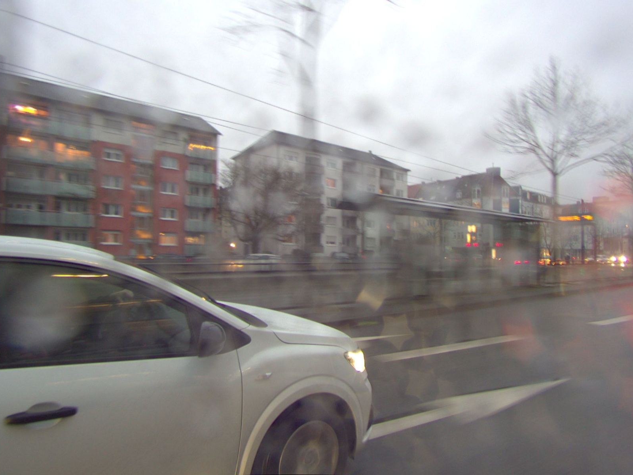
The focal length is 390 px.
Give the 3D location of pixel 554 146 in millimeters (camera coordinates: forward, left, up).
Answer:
(17248, -10108, 3724)

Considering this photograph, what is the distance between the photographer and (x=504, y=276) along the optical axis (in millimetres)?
13259

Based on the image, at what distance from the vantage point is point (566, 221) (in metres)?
20.6

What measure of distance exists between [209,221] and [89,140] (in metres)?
14.1

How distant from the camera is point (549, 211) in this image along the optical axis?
685 inches

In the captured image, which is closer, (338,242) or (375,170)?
(338,242)

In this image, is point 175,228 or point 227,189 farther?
point 227,189

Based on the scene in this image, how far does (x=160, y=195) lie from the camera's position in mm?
40159

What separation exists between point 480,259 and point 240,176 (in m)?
39.8

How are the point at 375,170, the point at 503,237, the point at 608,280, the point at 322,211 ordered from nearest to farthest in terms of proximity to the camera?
1. the point at 503,237
2. the point at 608,280
3. the point at 322,211
4. the point at 375,170

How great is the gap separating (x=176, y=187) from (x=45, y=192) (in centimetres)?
1206

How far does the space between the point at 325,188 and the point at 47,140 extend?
110 feet

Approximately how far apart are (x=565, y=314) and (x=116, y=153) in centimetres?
3982

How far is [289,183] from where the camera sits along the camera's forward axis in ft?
134

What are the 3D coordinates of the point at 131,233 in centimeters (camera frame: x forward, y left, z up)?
(3844, 1876, 37)

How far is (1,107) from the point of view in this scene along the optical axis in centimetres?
470

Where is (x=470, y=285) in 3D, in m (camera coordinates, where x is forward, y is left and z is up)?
(12.22, -4.70, -1.41)

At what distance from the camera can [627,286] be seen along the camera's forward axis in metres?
15.6

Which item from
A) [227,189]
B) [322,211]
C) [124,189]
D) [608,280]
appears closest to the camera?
[608,280]

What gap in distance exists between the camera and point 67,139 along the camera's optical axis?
35543 millimetres

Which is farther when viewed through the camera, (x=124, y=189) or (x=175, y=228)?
(x=175, y=228)

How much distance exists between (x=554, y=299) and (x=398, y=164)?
5588cm

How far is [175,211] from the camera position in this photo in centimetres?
4128
